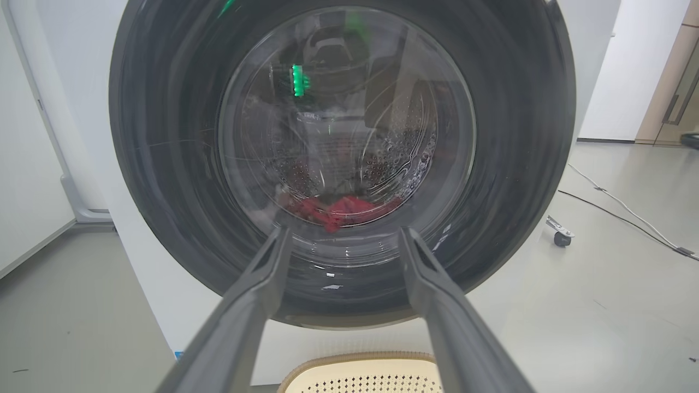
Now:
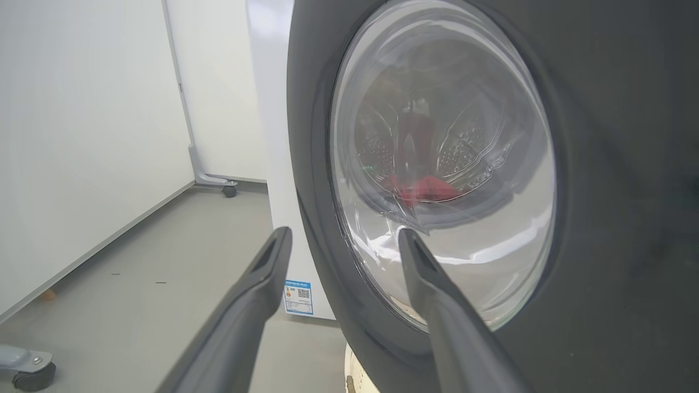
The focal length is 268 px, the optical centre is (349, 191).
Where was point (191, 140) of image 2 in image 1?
[64, 170]
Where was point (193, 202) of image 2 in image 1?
[72, 248]
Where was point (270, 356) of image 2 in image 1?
out of view
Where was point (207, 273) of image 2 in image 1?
[85, 344]
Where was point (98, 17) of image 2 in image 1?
out of view
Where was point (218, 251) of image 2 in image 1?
[102, 311]
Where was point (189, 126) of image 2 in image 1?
[60, 152]
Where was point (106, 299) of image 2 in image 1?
out of view
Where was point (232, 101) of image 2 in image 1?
hidden
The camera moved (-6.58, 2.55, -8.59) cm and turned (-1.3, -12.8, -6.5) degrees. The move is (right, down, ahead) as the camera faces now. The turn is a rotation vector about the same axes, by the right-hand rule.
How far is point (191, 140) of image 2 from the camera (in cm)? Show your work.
Match in image 1: (64, 170)
Lens distortion: too large to triangulate
Estimated depth ≈ 120.0 cm
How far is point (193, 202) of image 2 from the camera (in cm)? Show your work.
Match in image 1: (72, 248)
Lens distortion: too large to triangulate
Estimated depth ≈ 111.0 cm
